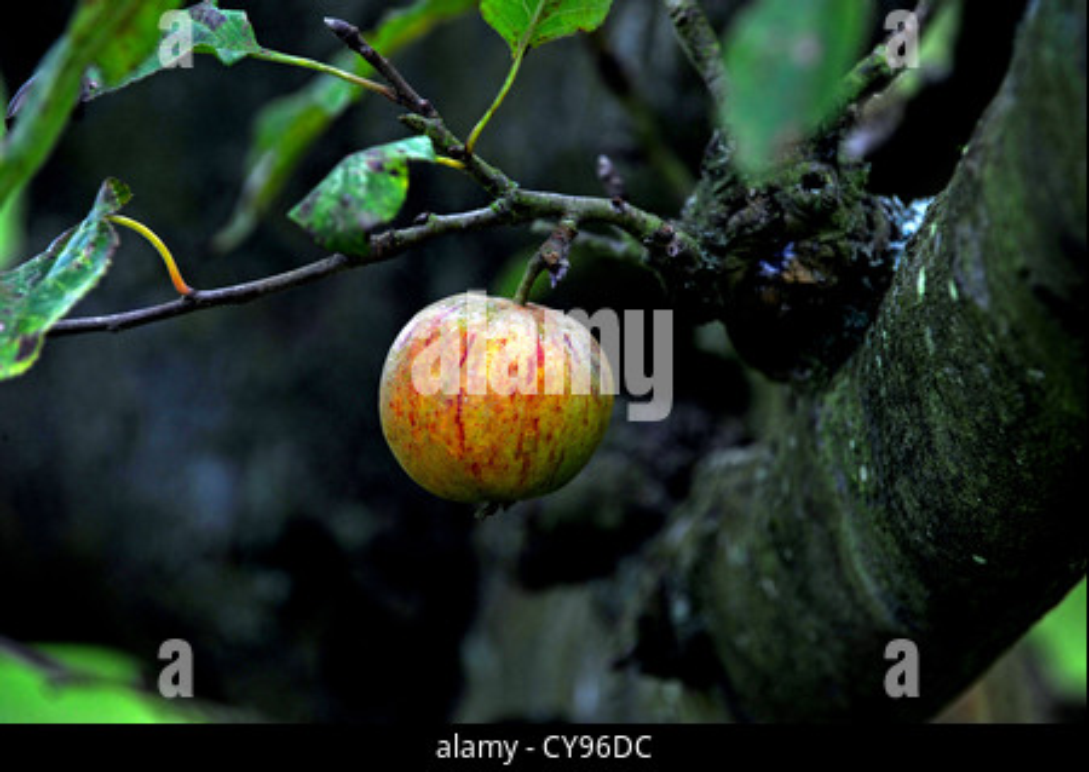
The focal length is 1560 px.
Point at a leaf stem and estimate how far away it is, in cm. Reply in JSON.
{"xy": [327, 71], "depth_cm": 46.4}
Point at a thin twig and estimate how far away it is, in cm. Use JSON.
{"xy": [417, 233], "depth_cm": 44.2}
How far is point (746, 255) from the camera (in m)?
0.523
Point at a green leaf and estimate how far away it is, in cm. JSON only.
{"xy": [359, 194], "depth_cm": 40.8}
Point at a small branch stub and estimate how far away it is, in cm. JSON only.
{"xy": [381, 68], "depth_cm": 44.2}
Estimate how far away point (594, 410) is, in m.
0.491
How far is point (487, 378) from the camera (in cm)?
47.4
